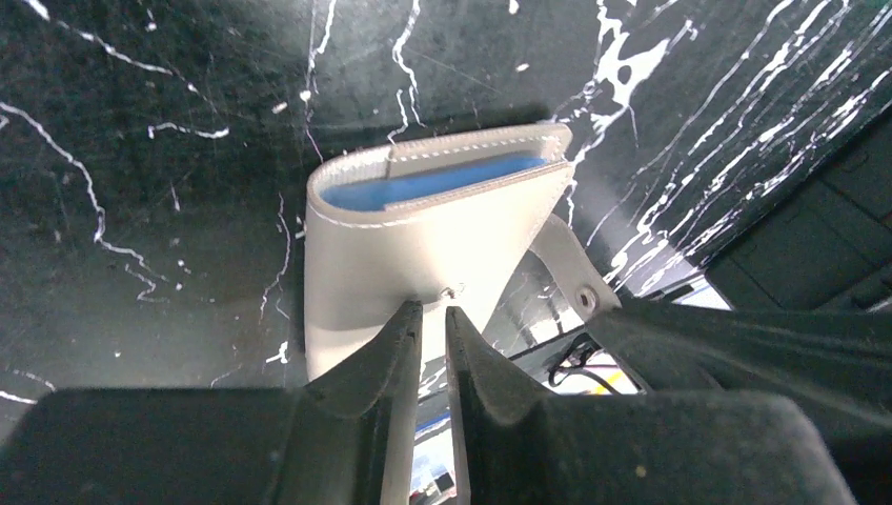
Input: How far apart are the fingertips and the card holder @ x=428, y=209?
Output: Around 51 millimeters, I'd say.
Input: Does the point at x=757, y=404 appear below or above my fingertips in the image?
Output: The point at x=757, y=404 appears below the fingertips in the image.
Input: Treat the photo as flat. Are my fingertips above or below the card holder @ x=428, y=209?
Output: The fingertips appear below the card holder @ x=428, y=209 in the photo.
